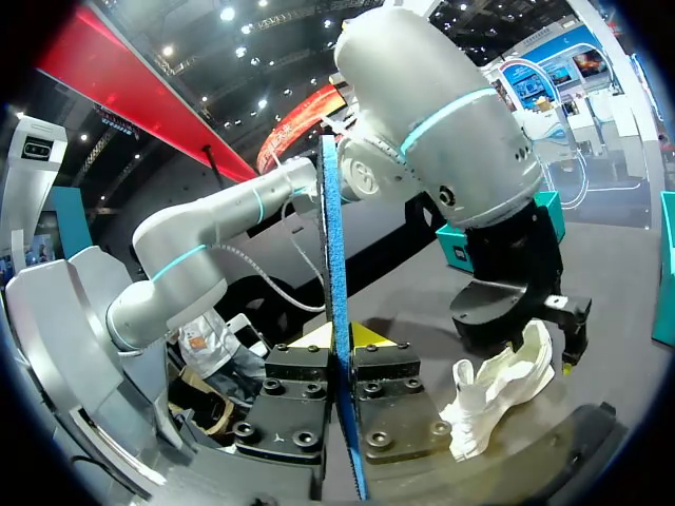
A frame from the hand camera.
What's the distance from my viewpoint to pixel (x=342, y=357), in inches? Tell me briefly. Pixel (x=342, y=357) sits 3.7 inches from the camera.
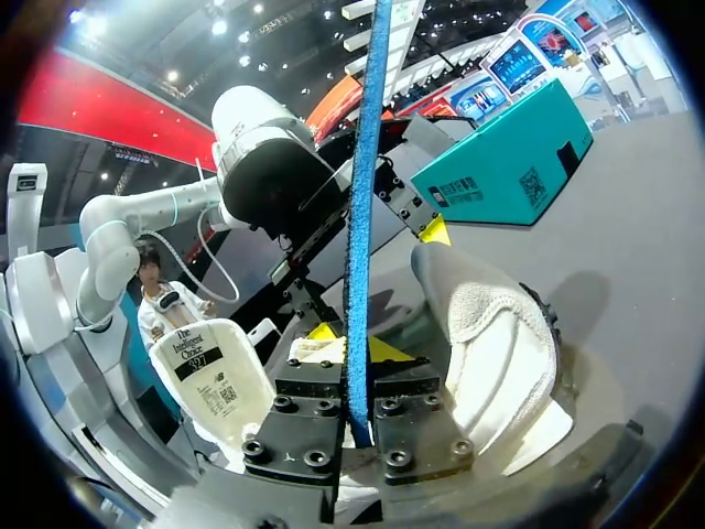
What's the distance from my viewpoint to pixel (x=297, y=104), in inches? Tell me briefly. Pixel (x=297, y=104) sits 200.9 inches from the camera.
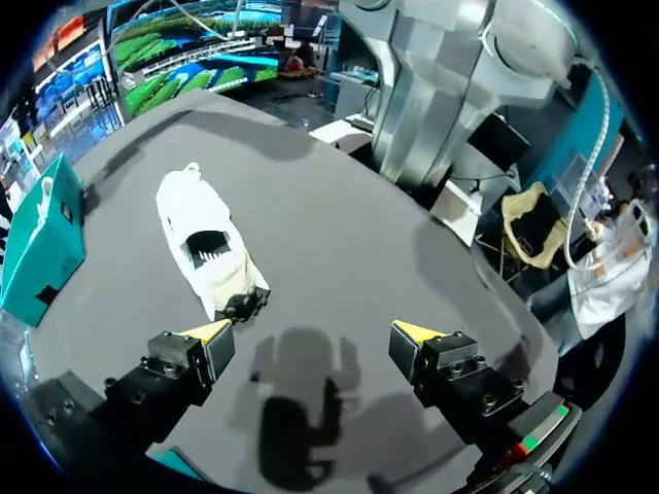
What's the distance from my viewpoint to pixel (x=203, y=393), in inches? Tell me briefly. Pixel (x=203, y=393) sits 2.5 inches from the camera.
